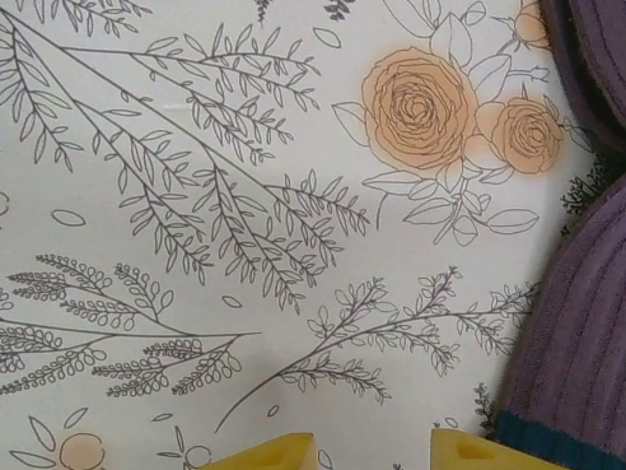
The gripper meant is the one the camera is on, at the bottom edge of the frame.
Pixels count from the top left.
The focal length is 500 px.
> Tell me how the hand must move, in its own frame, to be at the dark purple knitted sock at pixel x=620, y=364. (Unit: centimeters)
It's 8.8 centimeters right, 3.1 centimeters down and 7.0 centimeters forward in the gripper's frame.
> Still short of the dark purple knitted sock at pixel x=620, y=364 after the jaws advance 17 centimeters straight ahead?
no
